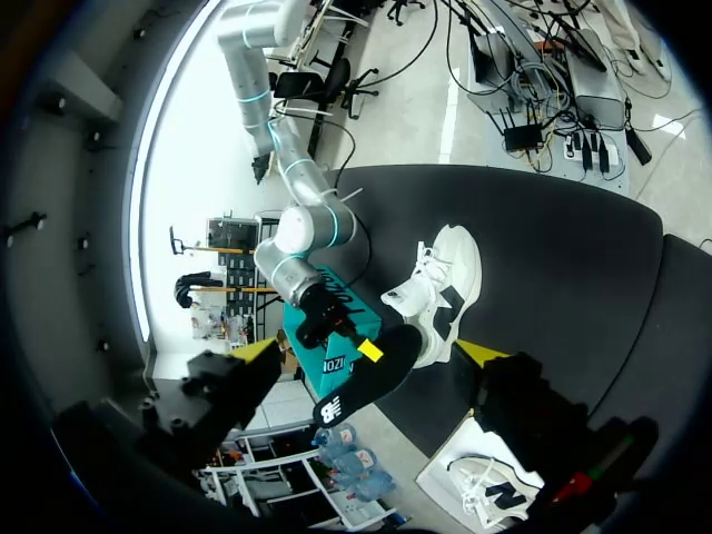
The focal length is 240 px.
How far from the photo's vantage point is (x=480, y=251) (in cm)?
40.4

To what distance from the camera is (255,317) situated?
2.970 meters

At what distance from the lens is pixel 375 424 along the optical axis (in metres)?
1.814

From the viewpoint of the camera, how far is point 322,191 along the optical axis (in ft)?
1.682

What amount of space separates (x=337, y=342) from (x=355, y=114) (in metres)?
2.517

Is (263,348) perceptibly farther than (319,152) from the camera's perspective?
No

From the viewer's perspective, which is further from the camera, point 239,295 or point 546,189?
point 239,295

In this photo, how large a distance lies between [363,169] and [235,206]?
264.3 cm

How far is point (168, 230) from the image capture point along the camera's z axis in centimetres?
230.5

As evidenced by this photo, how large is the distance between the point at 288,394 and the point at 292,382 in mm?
302

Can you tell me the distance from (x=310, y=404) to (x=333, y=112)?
4109 mm

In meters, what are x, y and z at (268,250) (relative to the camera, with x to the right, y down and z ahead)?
(-0.213, -0.024, 0.509)

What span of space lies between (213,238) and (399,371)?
285.5 cm

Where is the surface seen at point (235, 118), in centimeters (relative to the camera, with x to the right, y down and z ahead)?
(-164.7, -186.7, 231.7)

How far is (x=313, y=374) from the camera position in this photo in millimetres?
716

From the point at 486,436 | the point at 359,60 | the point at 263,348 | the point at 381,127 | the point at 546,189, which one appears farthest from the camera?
the point at 359,60

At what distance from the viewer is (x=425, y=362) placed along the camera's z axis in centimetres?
41.1

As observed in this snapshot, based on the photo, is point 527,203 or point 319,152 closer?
point 527,203

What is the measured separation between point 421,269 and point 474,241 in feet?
0.368

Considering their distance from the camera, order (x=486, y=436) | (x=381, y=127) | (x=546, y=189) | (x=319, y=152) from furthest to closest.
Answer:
(x=319, y=152) → (x=381, y=127) → (x=486, y=436) → (x=546, y=189)

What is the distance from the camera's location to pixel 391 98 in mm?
1772

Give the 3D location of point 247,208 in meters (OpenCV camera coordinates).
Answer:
(-1.530, -0.709, 2.837)

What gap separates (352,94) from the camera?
2.064 m
